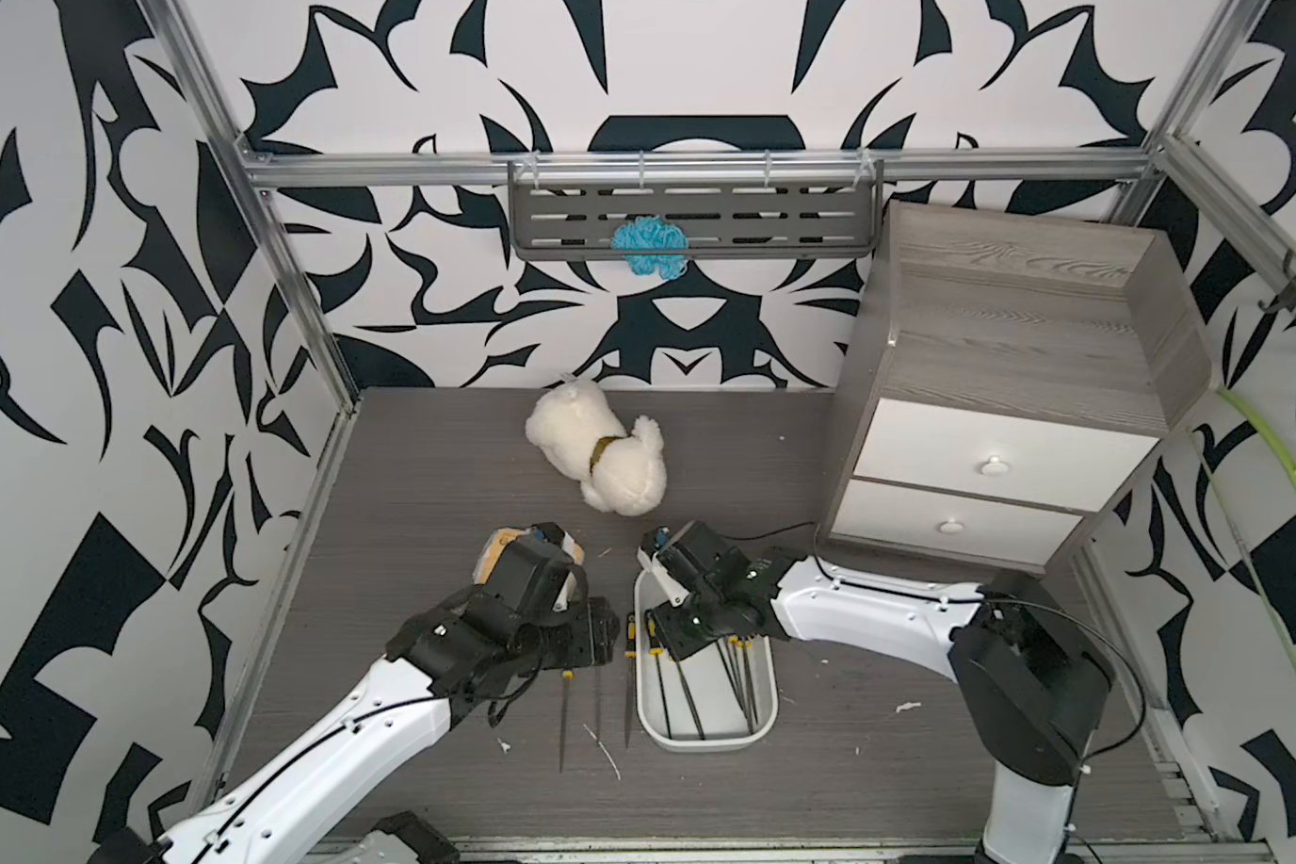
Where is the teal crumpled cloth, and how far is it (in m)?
(656, 233), 0.920 m
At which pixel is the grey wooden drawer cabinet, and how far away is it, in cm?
(1002, 373), 81.1 cm
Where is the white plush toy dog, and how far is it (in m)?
(622, 471), 1.017 m
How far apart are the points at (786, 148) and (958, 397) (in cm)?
41.3
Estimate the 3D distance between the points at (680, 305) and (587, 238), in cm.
22.3
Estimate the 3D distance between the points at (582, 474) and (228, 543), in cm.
47.5
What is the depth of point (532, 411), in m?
1.063
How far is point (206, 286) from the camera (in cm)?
89.1
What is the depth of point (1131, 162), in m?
0.948
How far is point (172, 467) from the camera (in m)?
0.834
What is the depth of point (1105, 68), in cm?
87.5
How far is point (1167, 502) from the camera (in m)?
0.940
